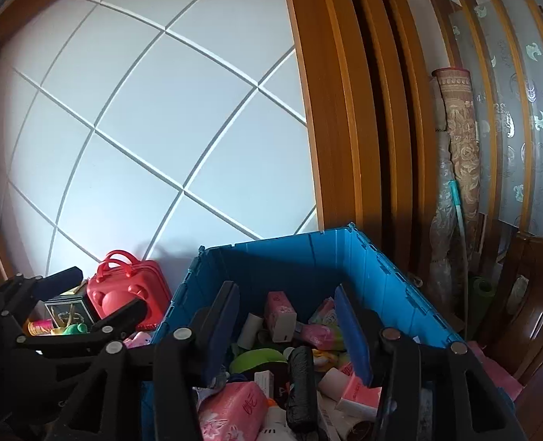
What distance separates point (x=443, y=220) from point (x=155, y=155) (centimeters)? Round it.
108 centimetres
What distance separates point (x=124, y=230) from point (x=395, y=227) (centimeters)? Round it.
94 centimetres
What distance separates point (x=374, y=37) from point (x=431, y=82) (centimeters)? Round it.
33 centimetres
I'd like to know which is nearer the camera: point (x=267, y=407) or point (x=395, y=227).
Point (x=267, y=407)
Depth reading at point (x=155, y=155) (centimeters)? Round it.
69 centimetres
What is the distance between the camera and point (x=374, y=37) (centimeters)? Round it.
56 centimetres
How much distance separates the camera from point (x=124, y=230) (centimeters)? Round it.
73 centimetres
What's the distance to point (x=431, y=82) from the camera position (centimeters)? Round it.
68 centimetres
